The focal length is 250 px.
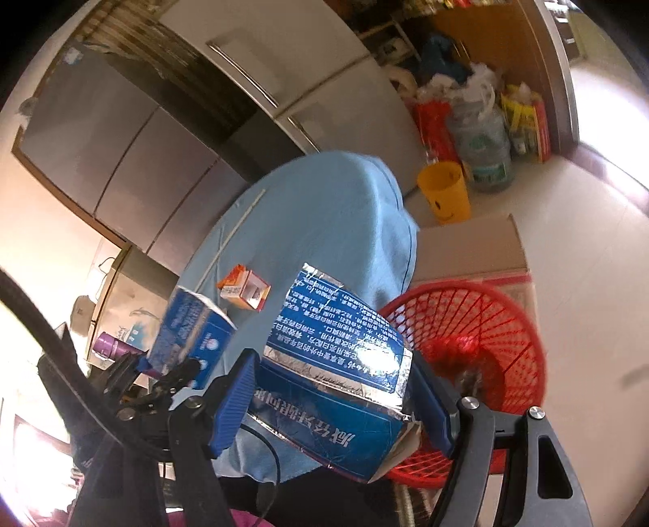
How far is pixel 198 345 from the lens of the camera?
20.4 cm

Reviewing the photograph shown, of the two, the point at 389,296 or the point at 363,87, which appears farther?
the point at 363,87

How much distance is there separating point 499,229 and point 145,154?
3.748ft

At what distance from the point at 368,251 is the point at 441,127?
945 millimetres

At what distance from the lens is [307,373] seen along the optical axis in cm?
10.0

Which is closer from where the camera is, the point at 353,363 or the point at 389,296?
the point at 353,363

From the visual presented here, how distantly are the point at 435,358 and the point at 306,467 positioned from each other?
23.0 cm

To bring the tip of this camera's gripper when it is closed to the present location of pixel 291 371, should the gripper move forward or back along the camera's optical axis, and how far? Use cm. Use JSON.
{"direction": "back", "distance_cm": 2.7}

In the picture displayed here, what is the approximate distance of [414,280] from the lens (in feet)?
1.460

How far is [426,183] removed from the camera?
0.895 metres

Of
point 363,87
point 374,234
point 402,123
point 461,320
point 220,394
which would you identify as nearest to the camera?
point 220,394

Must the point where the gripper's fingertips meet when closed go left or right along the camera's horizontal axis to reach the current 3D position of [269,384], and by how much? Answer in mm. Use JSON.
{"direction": "left", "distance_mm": 28}

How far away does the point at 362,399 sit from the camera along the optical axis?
91 mm

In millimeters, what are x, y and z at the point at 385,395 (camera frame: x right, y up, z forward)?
(23, -45, 92)

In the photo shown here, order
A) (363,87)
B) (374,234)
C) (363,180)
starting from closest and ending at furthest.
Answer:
(374,234), (363,180), (363,87)

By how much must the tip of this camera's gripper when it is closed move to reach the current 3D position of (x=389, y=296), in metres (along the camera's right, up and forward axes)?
(0.084, 0.020, 0.209)

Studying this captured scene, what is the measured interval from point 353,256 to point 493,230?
0.295 m

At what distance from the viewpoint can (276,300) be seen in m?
0.384

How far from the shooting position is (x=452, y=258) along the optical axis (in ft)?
1.379

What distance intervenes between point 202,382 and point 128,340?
1.586 m

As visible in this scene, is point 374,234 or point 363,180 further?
point 363,180

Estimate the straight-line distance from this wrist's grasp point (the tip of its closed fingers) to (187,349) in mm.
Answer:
152

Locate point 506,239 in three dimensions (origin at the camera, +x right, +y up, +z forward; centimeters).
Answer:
(32.6, 8.3, 36.5)

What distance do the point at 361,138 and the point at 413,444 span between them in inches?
43.02

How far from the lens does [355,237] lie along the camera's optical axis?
0.343m

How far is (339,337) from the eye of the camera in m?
0.106

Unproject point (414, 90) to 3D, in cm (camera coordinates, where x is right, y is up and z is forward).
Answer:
(43.1, 97.9, 91.2)
